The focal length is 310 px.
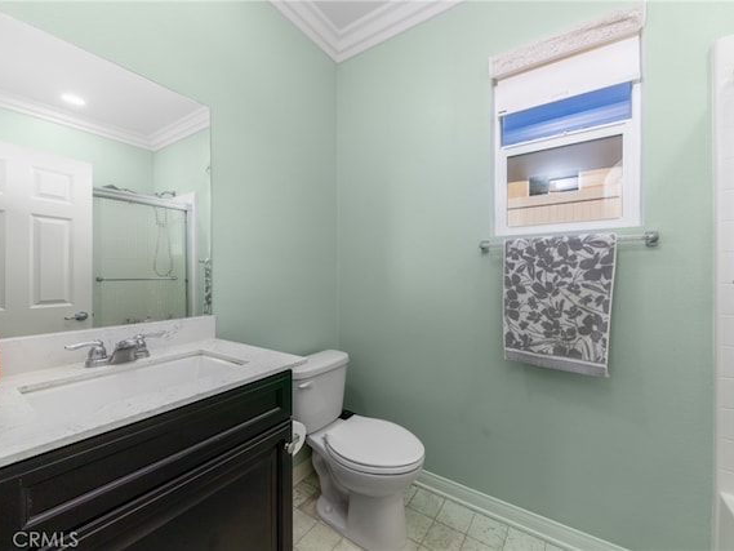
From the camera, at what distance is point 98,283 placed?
3.67ft

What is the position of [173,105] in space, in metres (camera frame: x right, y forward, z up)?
(-0.76, 1.28, 0.67)

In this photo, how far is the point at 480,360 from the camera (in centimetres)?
147

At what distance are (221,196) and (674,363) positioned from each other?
1.90 m

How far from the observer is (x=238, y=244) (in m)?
1.47

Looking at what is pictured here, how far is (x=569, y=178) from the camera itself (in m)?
1.26

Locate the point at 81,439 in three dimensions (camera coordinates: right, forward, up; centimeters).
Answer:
(-52, 61, -30)

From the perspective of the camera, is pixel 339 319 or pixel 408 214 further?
pixel 339 319

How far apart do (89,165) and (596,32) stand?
1908 millimetres

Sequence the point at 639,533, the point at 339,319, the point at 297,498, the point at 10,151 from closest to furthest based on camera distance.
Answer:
the point at 10,151, the point at 639,533, the point at 297,498, the point at 339,319

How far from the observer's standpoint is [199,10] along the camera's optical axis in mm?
1332

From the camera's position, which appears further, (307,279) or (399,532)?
(307,279)

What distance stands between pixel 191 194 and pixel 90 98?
40 cm

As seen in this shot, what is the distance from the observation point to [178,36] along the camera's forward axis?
50.4 inches

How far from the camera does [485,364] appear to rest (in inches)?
57.4

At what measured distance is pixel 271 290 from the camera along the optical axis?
1.61m

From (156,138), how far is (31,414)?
100 cm

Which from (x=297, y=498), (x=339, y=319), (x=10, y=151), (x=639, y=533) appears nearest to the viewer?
(x=10, y=151)

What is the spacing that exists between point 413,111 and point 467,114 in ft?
1.01

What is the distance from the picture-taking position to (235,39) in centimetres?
146

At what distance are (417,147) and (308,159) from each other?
2.01 feet

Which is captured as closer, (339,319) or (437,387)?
(437,387)

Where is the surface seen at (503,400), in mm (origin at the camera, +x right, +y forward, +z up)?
(642, 1415, -582)
